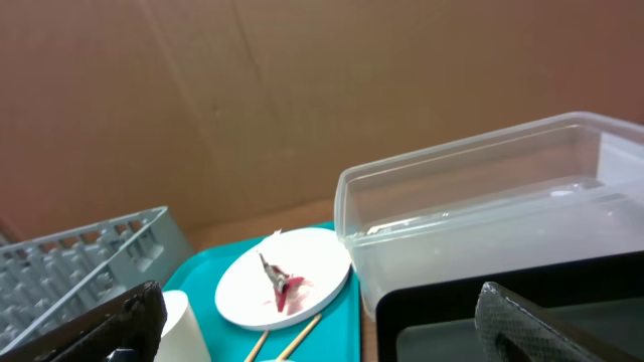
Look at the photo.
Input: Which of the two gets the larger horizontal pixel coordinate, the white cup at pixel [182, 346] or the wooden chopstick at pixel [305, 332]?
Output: the wooden chopstick
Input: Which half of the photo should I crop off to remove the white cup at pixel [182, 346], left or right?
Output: left
